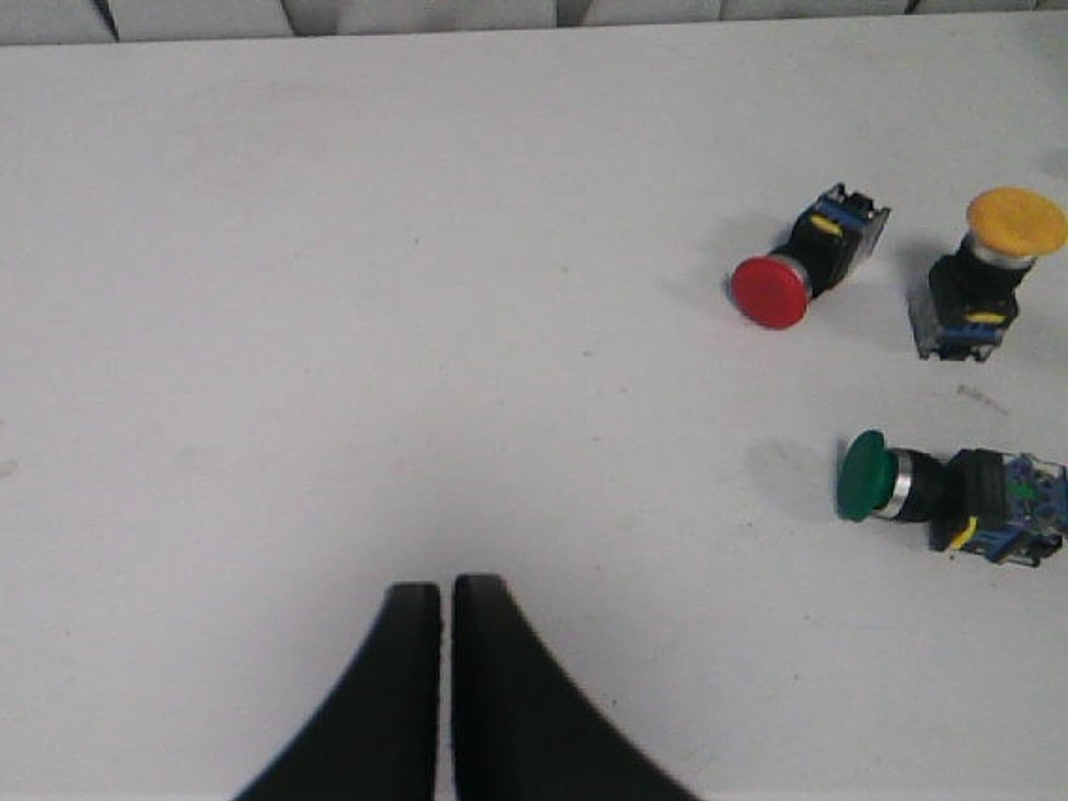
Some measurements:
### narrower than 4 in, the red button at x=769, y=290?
Yes.

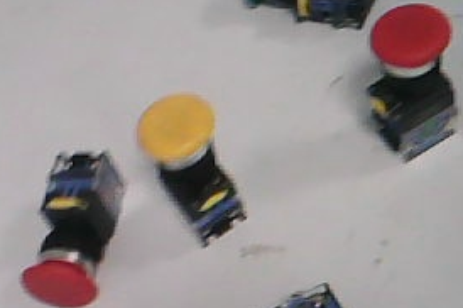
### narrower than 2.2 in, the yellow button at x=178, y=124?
Yes.

